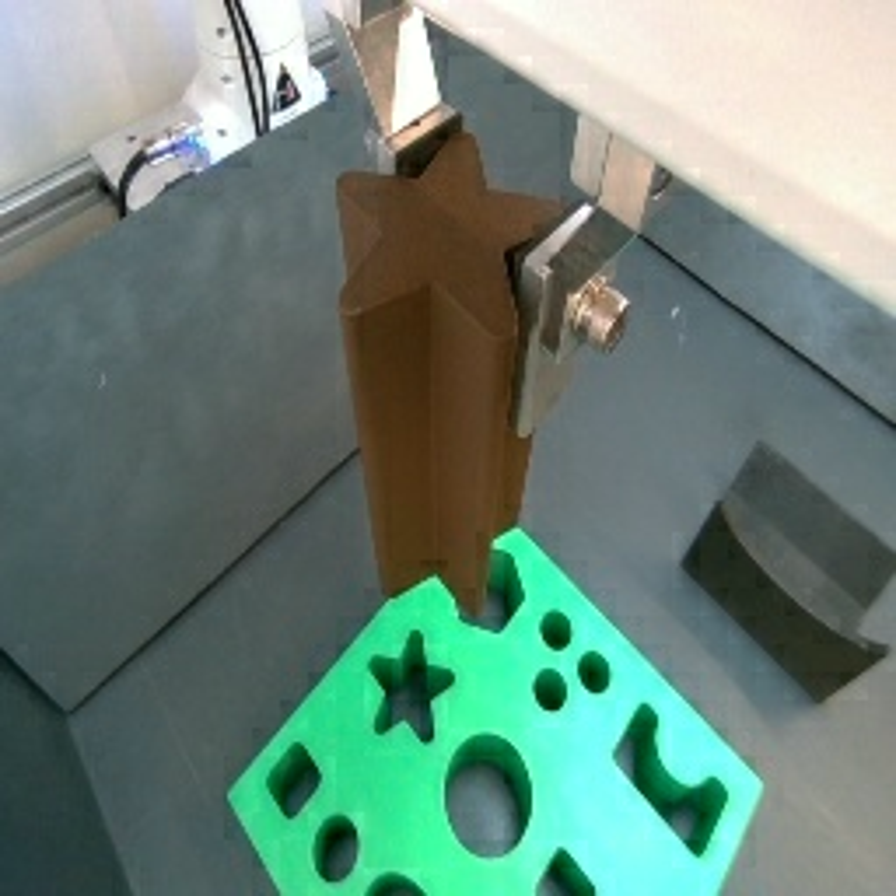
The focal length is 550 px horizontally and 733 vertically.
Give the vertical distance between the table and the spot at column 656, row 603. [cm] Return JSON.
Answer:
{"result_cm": 0.0}
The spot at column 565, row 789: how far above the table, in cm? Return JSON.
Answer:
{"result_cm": 4.7}
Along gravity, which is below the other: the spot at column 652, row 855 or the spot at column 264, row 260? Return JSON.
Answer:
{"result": "spot at column 652, row 855"}
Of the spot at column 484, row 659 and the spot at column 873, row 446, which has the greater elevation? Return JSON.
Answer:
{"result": "spot at column 484, row 659"}
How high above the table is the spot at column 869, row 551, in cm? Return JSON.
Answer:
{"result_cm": 3.0}
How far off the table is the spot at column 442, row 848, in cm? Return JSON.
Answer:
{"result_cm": 4.7}
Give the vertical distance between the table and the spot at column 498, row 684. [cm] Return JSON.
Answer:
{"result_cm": 4.7}
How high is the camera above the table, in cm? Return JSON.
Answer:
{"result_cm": 39.8}
